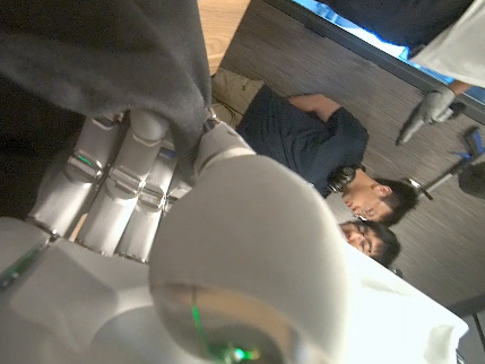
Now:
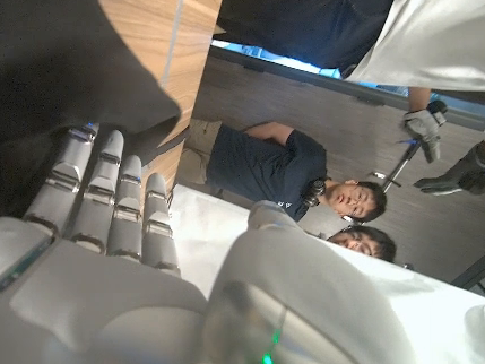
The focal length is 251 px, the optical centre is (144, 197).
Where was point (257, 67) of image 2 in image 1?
[318, 29]
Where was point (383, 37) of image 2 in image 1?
[469, 16]
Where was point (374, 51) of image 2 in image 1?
[453, 32]
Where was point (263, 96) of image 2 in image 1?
[317, 66]
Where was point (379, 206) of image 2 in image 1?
[398, 211]
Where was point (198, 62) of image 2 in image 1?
[238, 2]
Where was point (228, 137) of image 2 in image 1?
[267, 100]
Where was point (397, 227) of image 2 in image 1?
[412, 241]
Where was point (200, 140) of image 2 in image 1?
[236, 97]
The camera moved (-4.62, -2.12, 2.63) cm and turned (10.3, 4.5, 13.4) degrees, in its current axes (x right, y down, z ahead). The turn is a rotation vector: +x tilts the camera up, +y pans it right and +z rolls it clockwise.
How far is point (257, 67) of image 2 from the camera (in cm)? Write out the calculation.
In image 1: (318, 29)
Lens distortion: small, but non-square pixels can throw off triangulation
Depth ≈ 153.9 cm
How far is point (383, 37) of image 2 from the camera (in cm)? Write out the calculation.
In image 1: (469, 16)
Lens distortion: small, but non-square pixels can throw off triangulation
Depth ≈ 69.0 cm
